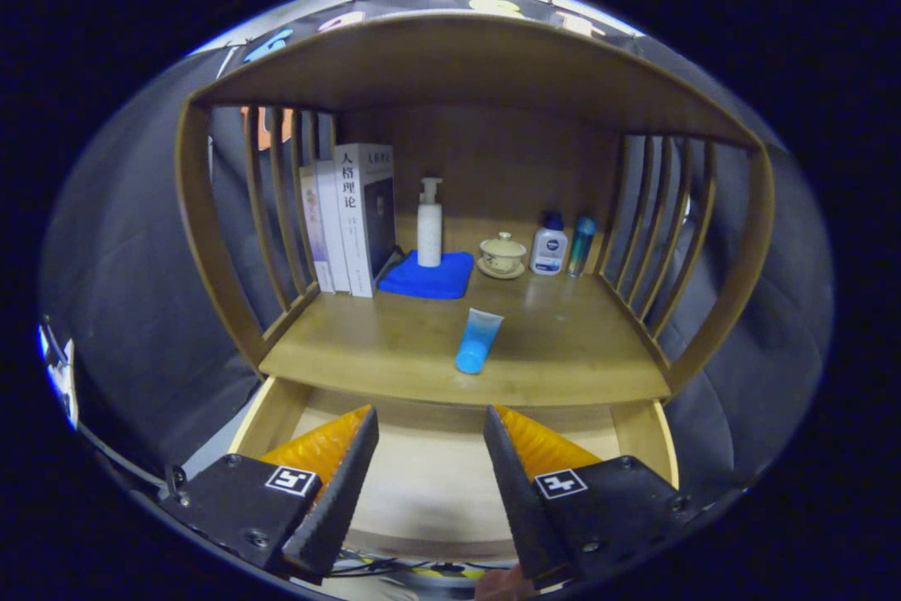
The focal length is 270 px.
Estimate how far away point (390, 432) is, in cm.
32.9
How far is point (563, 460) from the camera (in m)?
0.08
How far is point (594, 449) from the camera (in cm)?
28.0
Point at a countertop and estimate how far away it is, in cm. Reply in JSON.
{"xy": [566, 351], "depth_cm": 30.9}
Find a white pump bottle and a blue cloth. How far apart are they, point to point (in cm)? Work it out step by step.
White pump bottle: at (429, 224), depth ≈ 45.1 cm
Blue cloth: at (427, 277), depth ≈ 44.3 cm
Offset across the image ≈ 11.0 cm
Depth offset = 45.1 - 44.3 = 0.8 cm
Straight-line distance = √(offset across the image² + depth offset²) = √(11.0² + 0.8²) = 11.0 cm
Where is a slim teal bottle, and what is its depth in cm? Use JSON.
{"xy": [580, 244], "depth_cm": 45.9}
